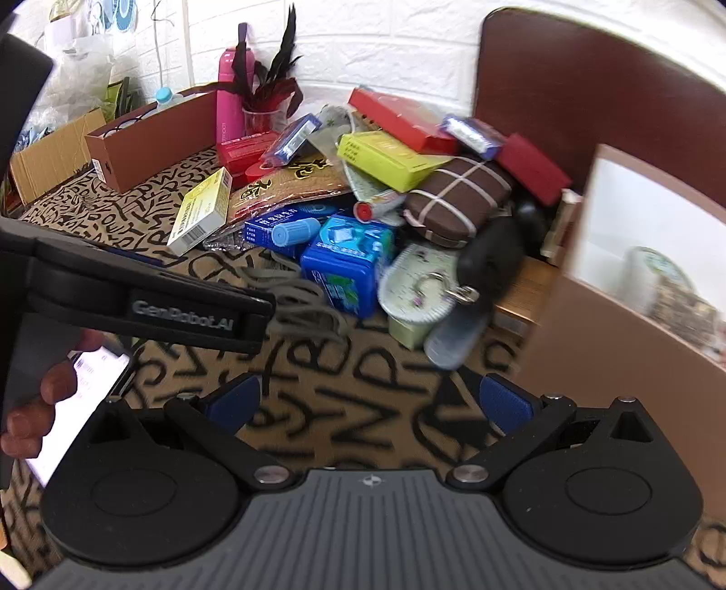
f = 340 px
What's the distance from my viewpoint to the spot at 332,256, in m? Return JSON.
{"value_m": 0.228}

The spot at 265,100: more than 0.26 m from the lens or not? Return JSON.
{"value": true}

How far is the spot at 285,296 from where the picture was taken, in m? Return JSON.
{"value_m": 0.244}

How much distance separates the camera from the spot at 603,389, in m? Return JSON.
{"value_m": 0.137}

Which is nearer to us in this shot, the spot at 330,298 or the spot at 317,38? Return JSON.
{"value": "spot at 330,298"}

